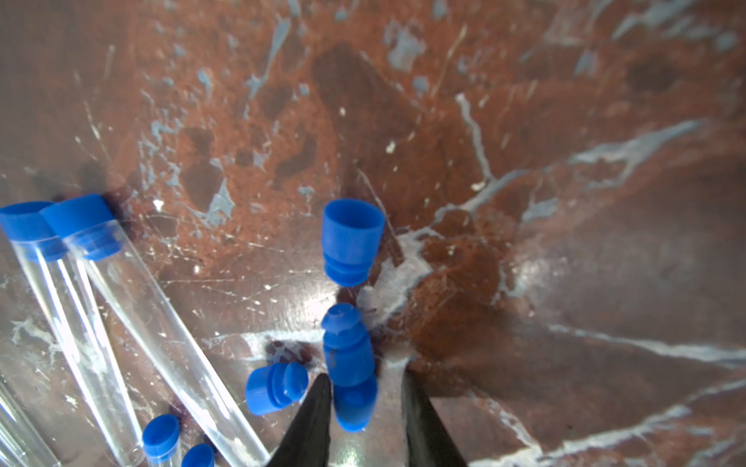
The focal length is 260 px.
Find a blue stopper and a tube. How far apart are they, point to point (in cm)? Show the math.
Blue stopper: pixel (353, 222), depth ≈ 6.4 cm
Tube: pixel (81, 219), depth ≈ 8.9 cm
Gap across the image ≈ 9.4 cm
Depth gap = 8.9 - 6.4 = 2.5 cm
Straight-line distance = √(gap across the image² + depth gap²) = √(9.4² + 2.5²) = 9.7 cm
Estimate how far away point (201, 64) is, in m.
0.071
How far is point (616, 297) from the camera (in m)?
0.067
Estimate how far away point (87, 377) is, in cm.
15.5
